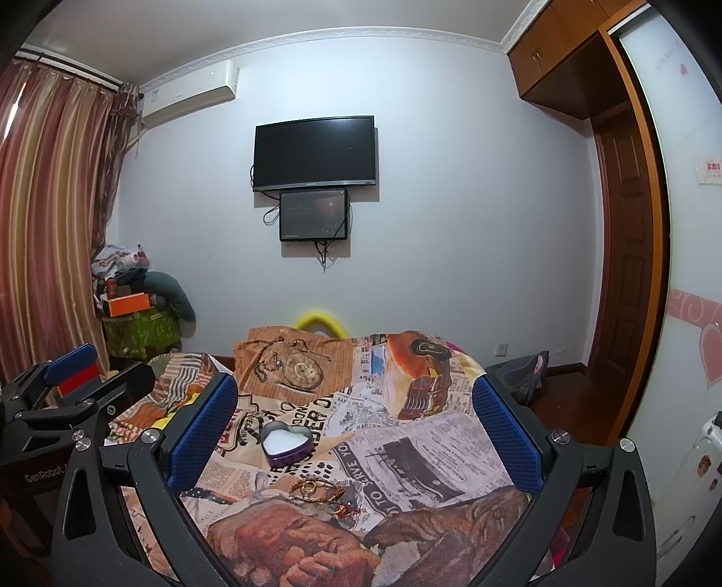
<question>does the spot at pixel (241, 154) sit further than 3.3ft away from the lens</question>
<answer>Yes</answer>
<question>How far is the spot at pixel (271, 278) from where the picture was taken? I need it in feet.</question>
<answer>5.5ft</answer>
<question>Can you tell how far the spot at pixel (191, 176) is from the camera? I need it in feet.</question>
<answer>5.1ft</answer>
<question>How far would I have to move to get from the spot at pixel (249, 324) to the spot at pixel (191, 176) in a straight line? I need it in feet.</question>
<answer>3.7ft</answer>
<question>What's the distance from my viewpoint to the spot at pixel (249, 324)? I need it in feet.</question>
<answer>5.7ft</answer>
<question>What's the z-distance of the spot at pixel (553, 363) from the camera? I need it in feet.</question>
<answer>5.5ft</answer>
